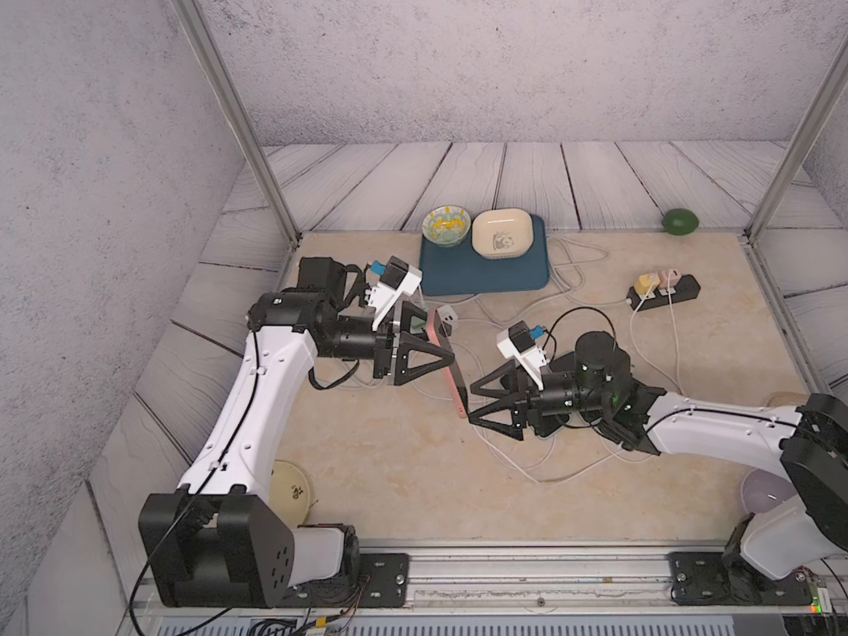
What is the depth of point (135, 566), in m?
0.74
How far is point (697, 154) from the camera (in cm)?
110.8
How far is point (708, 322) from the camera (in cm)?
106.1
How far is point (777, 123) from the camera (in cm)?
104.4
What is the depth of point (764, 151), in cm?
109.3
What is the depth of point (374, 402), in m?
0.95
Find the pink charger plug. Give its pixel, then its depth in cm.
(671, 276), 104.9 cm
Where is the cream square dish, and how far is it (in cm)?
(496, 234), 119.3 cm
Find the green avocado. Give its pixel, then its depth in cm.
(676, 222), 121.0 cm
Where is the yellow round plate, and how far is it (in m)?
(289, 492), 0.827 m
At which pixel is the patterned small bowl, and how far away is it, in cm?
(444, 226), 121.0 cm
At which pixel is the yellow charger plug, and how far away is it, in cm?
(645, 284), 104.8 cm
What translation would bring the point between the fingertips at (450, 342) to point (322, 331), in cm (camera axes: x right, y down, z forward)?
-13.9, -2.9, -10.5
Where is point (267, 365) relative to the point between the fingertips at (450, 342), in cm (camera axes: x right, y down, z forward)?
-16.9, -0.4, -17.4
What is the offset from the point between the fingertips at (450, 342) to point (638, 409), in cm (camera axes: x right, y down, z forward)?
24.7, 8.2, -3.3
